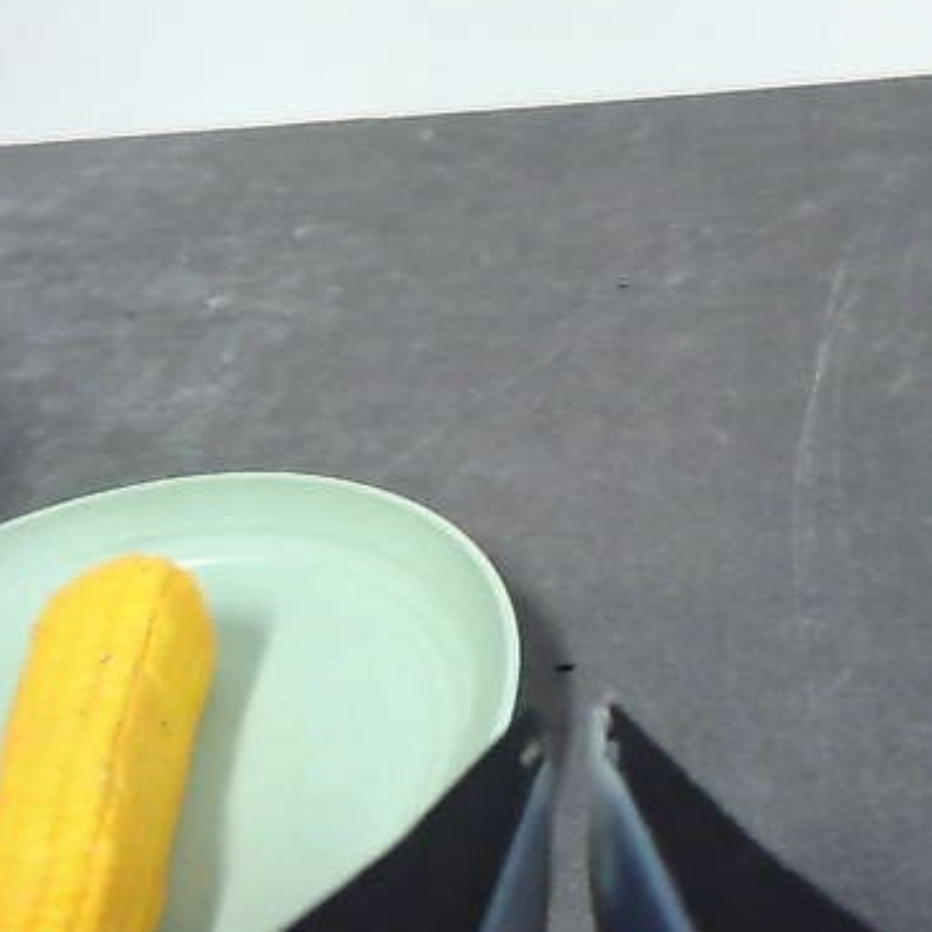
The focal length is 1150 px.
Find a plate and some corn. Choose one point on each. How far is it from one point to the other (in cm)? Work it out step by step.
Plate: at (386, 645), depth ~ 32.0 cm
Corn: at (93, 763), depth ~ 24.7 cm
Offset in the image plane ~ 5.3 cm
Depth offset = 32.0 - 24.7 = 7.3 cm
Distance = sqrt(offset in the image plane**2 + depth offset**2) = sqrt(5.3**2 + 7.3**2) = 9.0 cm
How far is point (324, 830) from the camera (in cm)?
27.1
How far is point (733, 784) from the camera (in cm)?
27.6
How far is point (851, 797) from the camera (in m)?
0.27
